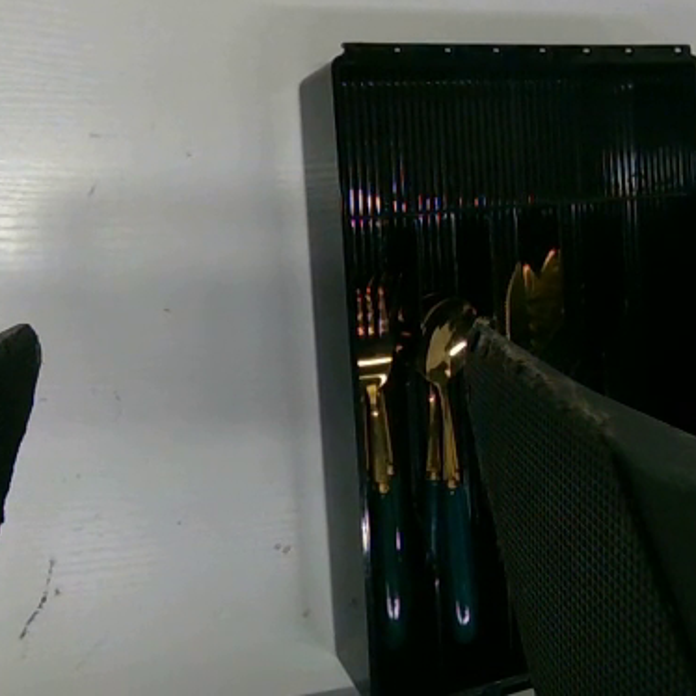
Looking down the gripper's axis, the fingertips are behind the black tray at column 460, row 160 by 21 cm.
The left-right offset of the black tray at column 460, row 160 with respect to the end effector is 10 cm right.
